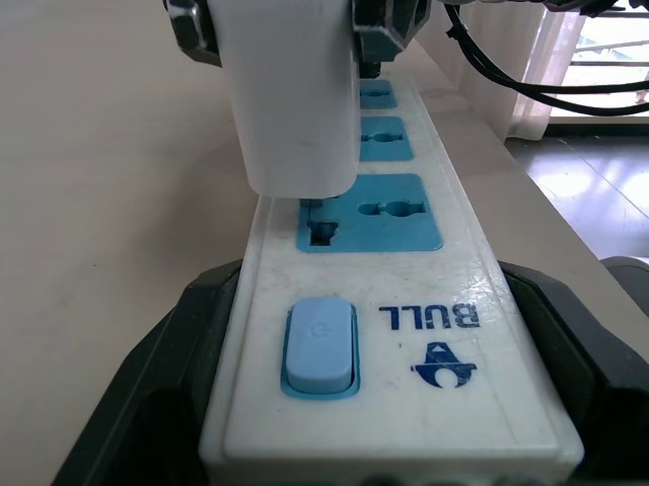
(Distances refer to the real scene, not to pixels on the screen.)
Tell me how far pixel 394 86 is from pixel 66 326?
0.149m

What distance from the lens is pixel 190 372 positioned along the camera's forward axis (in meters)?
0.062

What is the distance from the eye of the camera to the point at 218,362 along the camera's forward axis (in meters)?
0.071

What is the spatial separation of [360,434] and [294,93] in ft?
0.190

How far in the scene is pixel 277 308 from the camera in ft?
0.257

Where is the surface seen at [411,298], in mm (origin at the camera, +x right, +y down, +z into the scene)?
(17, 11, 80)

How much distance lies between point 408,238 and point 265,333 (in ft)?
0.132

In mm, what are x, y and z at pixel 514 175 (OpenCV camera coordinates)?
(87, -32, 183)

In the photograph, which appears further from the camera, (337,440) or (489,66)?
(489,66)

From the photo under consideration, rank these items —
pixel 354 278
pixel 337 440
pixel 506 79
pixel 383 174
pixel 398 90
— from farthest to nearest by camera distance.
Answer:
pixel 506 79, pixel 398 90, pixel 383 174, pixel 354 278, pixel 337 440

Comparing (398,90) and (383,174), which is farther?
(398,90)

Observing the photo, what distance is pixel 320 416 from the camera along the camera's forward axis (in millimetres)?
63

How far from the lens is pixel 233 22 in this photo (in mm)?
64

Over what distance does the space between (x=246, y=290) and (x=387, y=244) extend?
3.3 centimetres

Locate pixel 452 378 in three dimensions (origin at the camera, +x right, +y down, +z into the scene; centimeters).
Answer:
(2.1, 2.2, 6.7)

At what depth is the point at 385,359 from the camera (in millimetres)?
70

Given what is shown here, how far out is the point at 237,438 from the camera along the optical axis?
61 millimetres

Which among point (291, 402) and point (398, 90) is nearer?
point (291, 402)

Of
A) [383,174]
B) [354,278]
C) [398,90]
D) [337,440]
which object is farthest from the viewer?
[398,90]

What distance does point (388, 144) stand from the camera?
0.423 feet

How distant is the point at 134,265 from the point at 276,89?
9.1cm

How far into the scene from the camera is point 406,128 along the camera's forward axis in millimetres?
139
